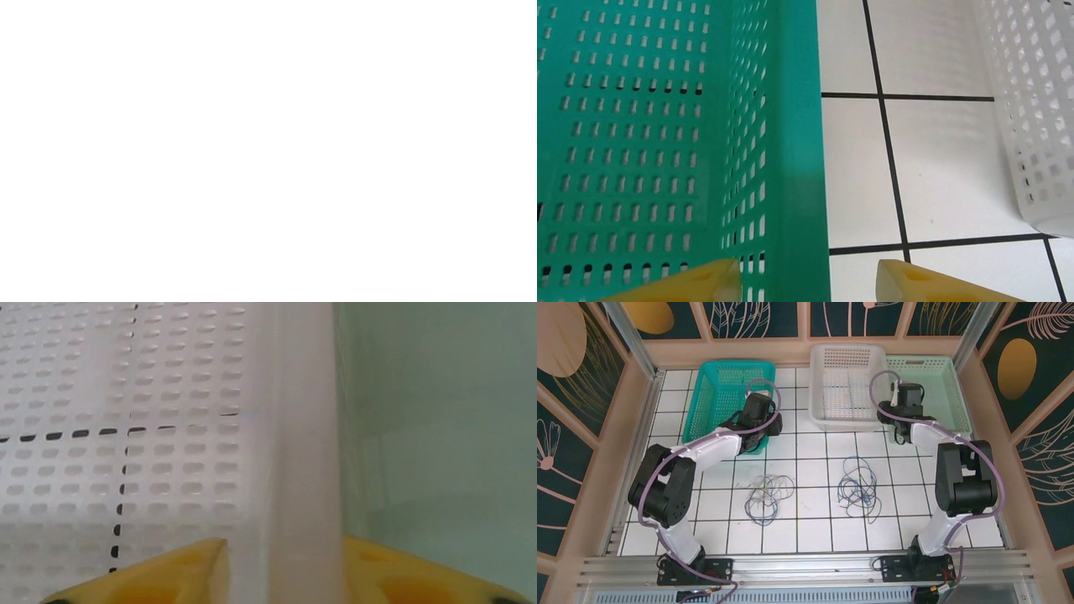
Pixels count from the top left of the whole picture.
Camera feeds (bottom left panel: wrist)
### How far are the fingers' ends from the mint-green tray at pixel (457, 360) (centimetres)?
~14.3 centimetres.

